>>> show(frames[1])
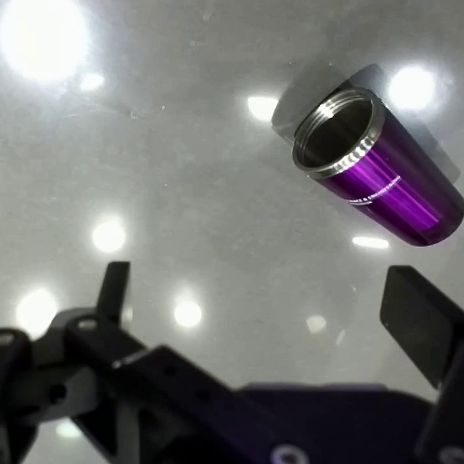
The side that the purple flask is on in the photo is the right.
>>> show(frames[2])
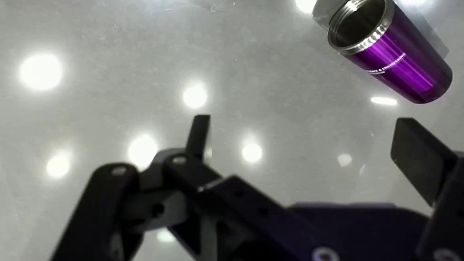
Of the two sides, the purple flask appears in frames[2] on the right.
